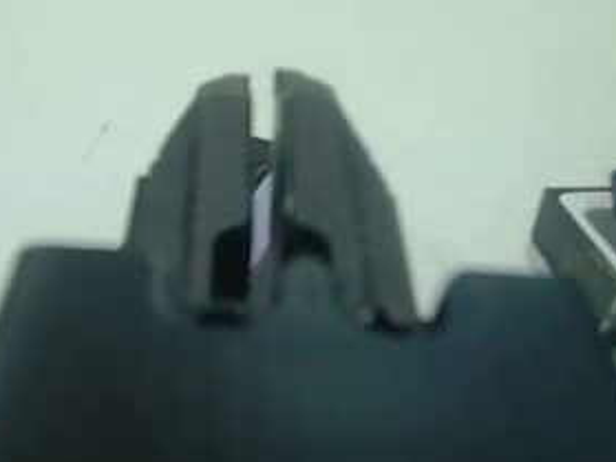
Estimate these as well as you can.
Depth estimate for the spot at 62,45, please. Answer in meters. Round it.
Close to 0.34 m.
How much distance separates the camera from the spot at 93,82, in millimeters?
About 309 mm from the camera.
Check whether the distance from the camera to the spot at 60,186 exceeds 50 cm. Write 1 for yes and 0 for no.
0
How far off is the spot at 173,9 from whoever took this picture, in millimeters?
I'd estimate 395 mm.
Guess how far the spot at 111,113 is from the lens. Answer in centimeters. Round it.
Its depth is about 29 cm.
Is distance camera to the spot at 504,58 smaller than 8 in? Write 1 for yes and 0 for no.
0
